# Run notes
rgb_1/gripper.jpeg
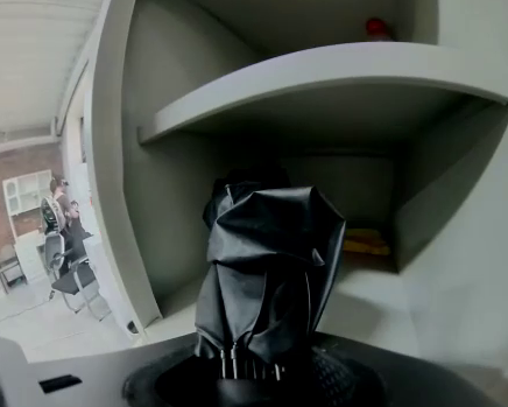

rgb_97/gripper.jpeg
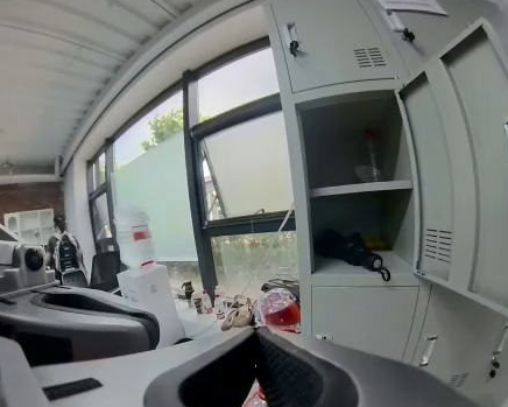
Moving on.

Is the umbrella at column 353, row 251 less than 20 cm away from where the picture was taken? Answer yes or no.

no

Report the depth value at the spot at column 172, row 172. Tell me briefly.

Looks like 167.1 cm.

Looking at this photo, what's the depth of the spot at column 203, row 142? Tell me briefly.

The spot at column 203, row 142 sits about 153.4 cm away.

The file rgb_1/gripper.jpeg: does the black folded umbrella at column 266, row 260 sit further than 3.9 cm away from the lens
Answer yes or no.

yes

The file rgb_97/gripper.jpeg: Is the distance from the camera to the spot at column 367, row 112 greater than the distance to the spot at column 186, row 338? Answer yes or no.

no

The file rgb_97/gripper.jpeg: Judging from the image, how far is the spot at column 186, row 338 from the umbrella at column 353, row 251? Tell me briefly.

I'd say 145.7 cm.

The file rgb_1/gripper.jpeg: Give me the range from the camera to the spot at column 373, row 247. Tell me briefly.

The camera is 28.9 cm from the spot at column 373, row 247.

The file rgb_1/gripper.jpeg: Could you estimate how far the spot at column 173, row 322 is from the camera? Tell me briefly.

The depth is 15.1 cm.

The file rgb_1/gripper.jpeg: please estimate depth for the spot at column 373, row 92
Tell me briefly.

Close to 8.6 cm.

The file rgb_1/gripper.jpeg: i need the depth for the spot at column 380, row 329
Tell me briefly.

Estimated at 12.4 cm.

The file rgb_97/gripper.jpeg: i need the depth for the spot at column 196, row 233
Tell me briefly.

Roughly 141.1 cm from the viewpoint.

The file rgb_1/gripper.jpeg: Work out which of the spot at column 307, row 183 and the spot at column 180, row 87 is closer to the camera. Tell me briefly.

Closer: the spot at column 180, row 87

